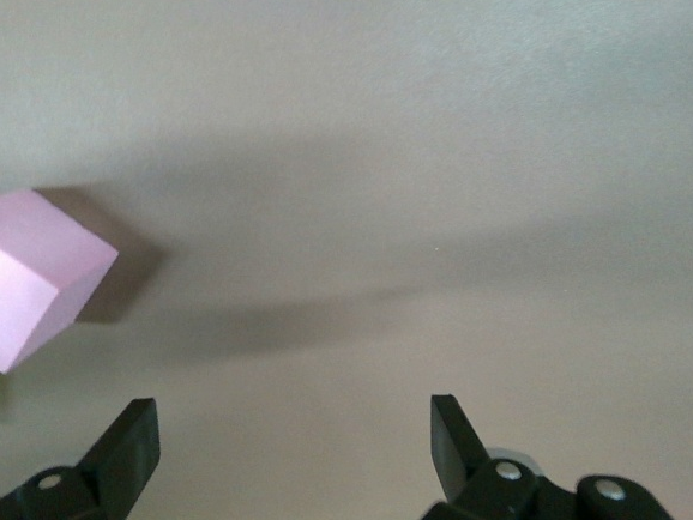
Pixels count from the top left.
From the hand camera, give the pink block at 18,274's vertical offset from the gripper centerline. Answer: Offset is 0.034 m up.
How much more forward travel do the fingers need to be level with the pink block at 18,274? Answer: Close to 0.059 m.
Lateral offset, tool tip to the pink block at 18,274? Answer: Something like 0.134 m left.
